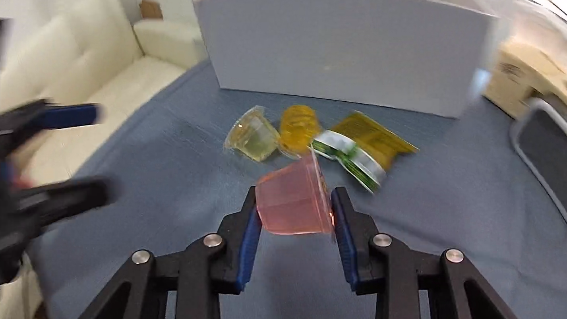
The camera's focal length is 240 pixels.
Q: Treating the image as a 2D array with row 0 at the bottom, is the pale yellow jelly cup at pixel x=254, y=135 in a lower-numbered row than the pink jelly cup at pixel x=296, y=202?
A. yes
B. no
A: B.
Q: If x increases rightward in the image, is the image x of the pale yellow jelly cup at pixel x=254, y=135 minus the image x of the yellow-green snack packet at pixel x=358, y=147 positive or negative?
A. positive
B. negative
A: B.
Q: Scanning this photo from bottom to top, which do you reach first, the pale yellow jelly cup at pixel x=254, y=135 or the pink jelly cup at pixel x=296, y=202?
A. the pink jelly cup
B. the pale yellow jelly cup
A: A.
